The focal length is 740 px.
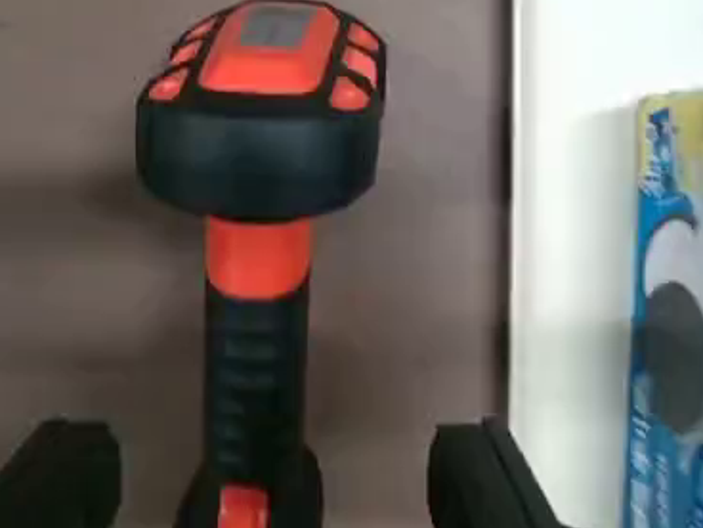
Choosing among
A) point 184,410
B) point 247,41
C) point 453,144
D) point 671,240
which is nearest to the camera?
point 247,41

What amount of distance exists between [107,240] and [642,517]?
0.226m

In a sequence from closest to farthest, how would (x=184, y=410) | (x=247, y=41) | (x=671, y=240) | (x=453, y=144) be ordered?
(x=247, y=41) < (x=671, y=240) < (x=453, y=144) < (x=184, y=410)

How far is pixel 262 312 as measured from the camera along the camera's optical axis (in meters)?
0.212

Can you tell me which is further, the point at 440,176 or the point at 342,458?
the point at 342,458

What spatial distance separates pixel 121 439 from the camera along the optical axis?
0.980ft

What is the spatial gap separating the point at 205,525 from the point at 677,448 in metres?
0.158

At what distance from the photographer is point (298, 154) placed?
18.4cm

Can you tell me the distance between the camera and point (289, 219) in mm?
193

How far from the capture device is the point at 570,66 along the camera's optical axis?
10.57 inches

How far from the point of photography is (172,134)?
0.187m

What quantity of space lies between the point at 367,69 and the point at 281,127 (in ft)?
0.163

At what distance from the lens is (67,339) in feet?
0.958

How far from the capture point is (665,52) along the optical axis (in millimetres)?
267

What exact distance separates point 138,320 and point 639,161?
200 mm

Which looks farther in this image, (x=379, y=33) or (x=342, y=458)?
(x=342, y=458)

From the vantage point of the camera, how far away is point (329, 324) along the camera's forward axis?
289 millimetres

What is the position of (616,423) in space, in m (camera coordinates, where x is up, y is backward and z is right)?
(-0.061, -0.293, 0.102)

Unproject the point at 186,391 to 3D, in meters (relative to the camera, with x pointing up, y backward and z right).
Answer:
(-0.050, -0.295, -0.066)

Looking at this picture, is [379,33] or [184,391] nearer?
[379,33]

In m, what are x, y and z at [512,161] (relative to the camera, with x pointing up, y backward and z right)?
(0.037, -0.267, 0.058)

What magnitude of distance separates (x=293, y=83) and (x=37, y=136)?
135 mm
